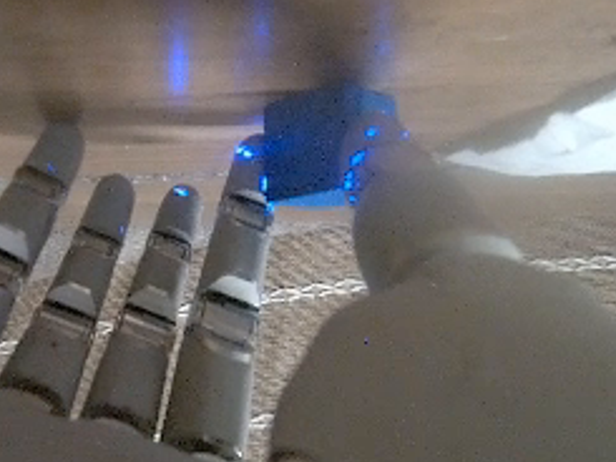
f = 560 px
How far is the blue block located at x=320, y=134 from me, looking through this camera? A rough figure will do. Write numbers in words.
Fourteen centimetres
What distance is point x=31, y=212 from the camera at? A rough figure will do. Write numbers in words.
Eleven centimetres
At what distance from the camera does point x=179, y=134 appear? A rough figure will do. Write numbers in words.
Eighteen centimetres
Order point x=36, y=106 and point x=16, y=74 by distance to the camera: which is closest?
Point x=16, y=74
Judging by depth only, is point x=192, y=43 nearer to the viewer than point x=446, y=119?
Yep
